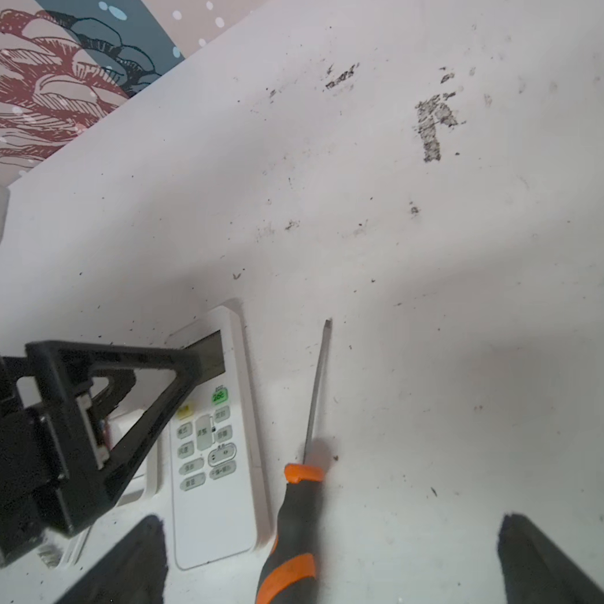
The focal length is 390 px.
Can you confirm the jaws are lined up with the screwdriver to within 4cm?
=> No
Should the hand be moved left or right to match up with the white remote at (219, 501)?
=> left
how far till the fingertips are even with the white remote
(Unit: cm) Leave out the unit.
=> 7.8
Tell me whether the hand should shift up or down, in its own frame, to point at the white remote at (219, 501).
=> down
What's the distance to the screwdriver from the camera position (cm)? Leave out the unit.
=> 16.8
